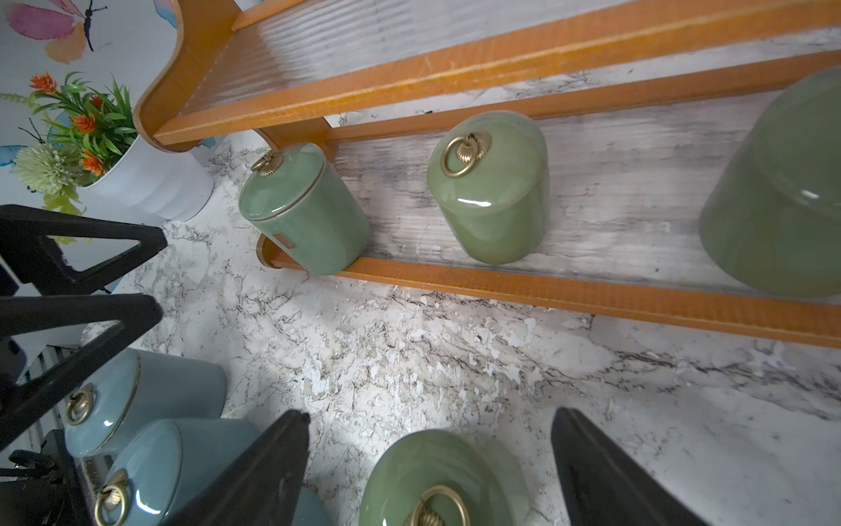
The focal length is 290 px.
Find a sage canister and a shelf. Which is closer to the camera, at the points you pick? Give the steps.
Sage canister: pixel (437, 474), depth ≈ 12.0 cm
Shelf: pixel (545, 291), depth ≈ 20.3 cm
Depths: 12.0 < 20.3
Answer: sage canister
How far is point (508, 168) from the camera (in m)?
0.164
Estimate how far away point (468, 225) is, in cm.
18.5
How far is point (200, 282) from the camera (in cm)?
40.5
